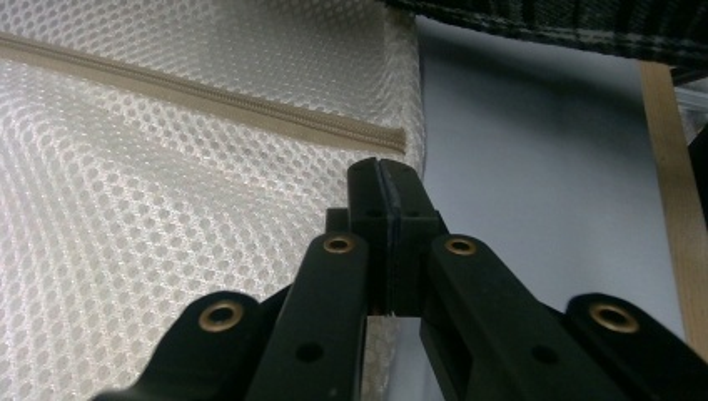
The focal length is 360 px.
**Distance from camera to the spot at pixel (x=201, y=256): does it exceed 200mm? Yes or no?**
No.

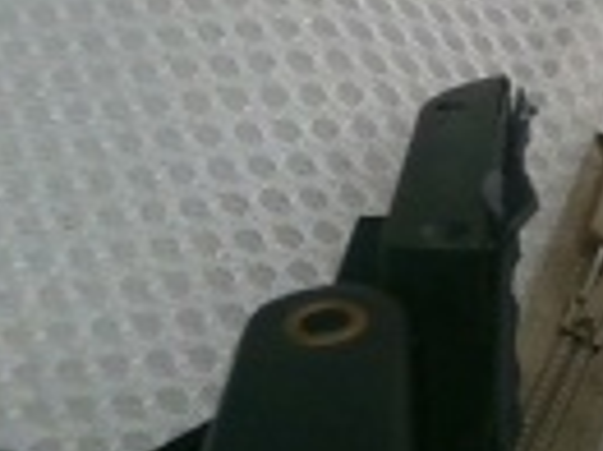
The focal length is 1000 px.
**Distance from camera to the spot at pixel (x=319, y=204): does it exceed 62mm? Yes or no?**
Yes.

